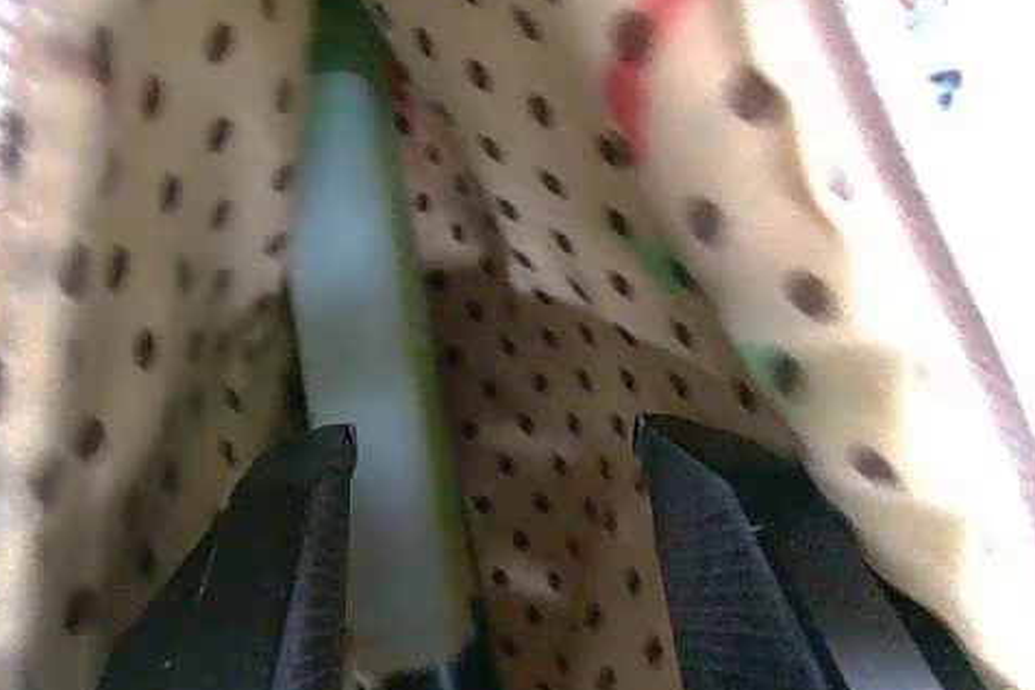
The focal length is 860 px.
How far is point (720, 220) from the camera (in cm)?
6.6
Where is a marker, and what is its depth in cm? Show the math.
Pixel: (364, 377)
Opposite edges: (302, 357), (430, 333)
Size in pixels = √((430 − 302)² + (357 − 333)²) = 130 px
Physical size ≈ 2.0 cm
Depth = focal length × physical size ÷ size in pixels = 860 × 2.0 ÷ 130 = 13.2 cm
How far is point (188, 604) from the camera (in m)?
0.065
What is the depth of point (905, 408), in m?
0.065
